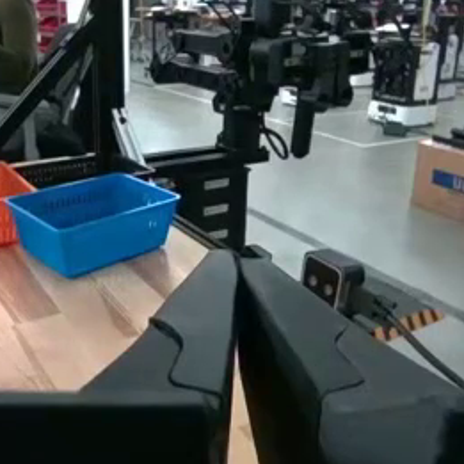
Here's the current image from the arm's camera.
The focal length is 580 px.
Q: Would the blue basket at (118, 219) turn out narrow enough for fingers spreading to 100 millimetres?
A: no
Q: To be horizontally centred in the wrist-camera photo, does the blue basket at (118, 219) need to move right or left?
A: right
